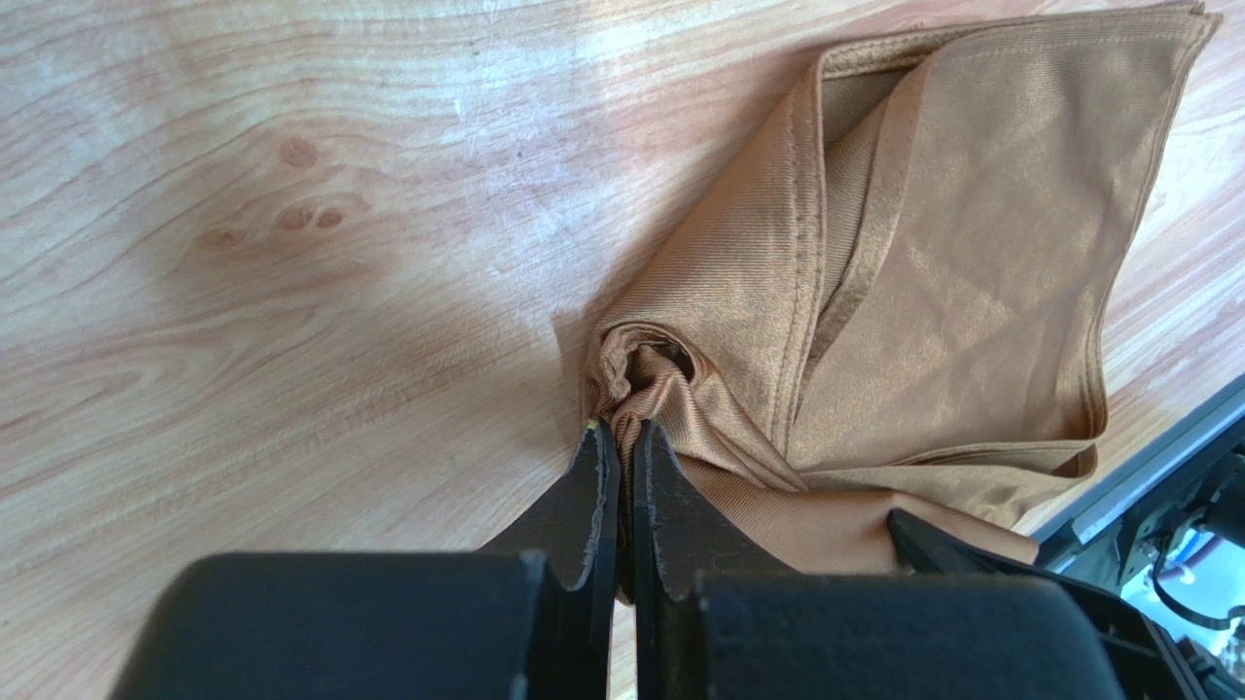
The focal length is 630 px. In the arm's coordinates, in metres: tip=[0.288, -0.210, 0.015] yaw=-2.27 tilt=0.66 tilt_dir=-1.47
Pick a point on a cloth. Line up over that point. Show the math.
Cloth: at (849, 333)
Spot straight below the gripper: (611, 418)
Offset right in the image: about 0.079 m
Offset up in the image: about 0.008 m
Image right, in the arm's axes = (cos(yaw), sin(yaw)) = (cos(-2.27), sin(-2.27)) = (-0.644, -0.765)
Image up, in the arm's axes = (-sin(yaw), cos(yaw)) = (0.765, -0.644)
Move = offset right * image right + offset up * image up = 0.079 * (-0.644, -0.765) + 0.008 * (0.765, -0.644) = (-0.045, -0.066) m
Goal = tip + move = (0.288, -0.210) + (-0.045, -0.066) = (0.243, -0.276) m
Length of the move = sqrt((-0.045)^2 + (-0.066)^2) = 0.080 m
Lined up already (within 0.02 m)? 0.080 >= 0.02, so no
